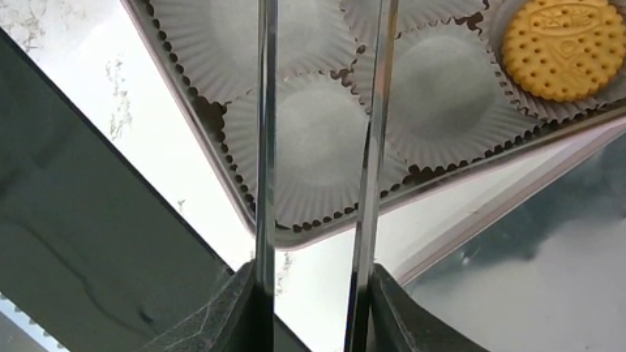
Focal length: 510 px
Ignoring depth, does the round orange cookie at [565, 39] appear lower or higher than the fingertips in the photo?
In the photo, the round orange cookie at [565, 39] appears higher than the fingertips.
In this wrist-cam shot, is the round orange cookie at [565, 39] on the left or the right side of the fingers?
The answer is right.
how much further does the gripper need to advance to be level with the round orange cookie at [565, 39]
106 mm more.
